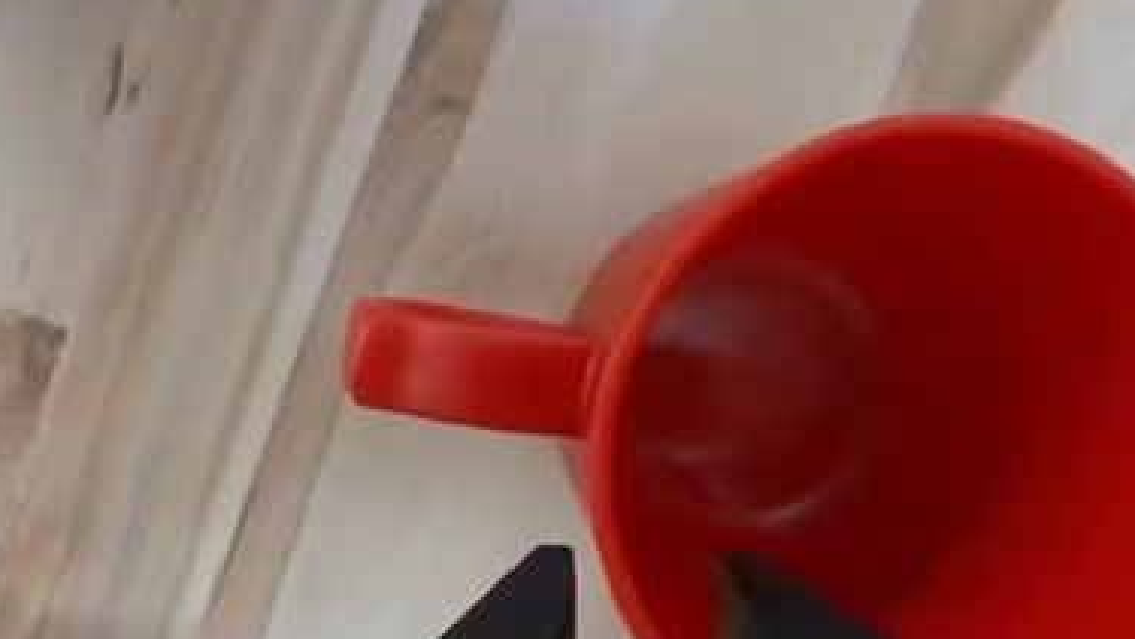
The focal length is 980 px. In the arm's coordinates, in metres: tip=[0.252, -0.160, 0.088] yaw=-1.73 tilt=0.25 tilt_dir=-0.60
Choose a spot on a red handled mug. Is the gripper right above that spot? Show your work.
Red handled mug: at (927, 419)
Going straight down, the gripper lands at: (570, 463)
Error right in the picture ~ 0.064 m
Error up in the picture ~ 0.011 m
Picture right, in the arm's axes = (cos(yaw), sin(yaw)) = (cos(-1.73), sin(-1.73)) = (-0.159, -0.987)
Picture up, in the arm's axes = (-sin(yaw), cos(yaw)) = (0.987, -0.159)
Move = error right * picture right + error up * picture up = 0.064 * (-0.159, -0.987) + 0.011 * (0.987, -0.159) = (0.001, -0.065) m
Target = tip + move = (0.252, -0.160) + (0.001, -0.065) = (0.253, -0.225) m
Distance to move = sqrt(0.001**2 + (-0.065)**2) = 0.065 m
Lined up (within 0.02 m)? 0.065 >= 0.02, so no
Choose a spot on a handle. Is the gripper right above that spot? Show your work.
Handle: at (458, 364)
Going straight down, the gripper lands at: (570, 463)
Error right in the picture ~ -0.022 m
Error up in the picture ~ 0.025 m
Picture right, in the arm's axes = (cos(yaw), sin(yaw)) = (cos(-1.73), sin(-1.73)) = (-0.159, -0.987)
Picture up, in the arm's axes = (-sin(yaw), cos(yaw)) = (0.987, -0.159)
Move = error right * picture right + error up * picture up = -0.022 * (-0.159, -0.987) + 0.025 * (0.987, -0.159) = (0.028, 0.018) m
Target = tip + move = (0.252, -0.160) + (0.028, 0.018) = (0.280, -0.142) m
Distance to move = sqrt(0.028**2 + 0.018**2) = 0.033 m
Lined up (within 0.02 m)? 0.033 >= 0.02, so no
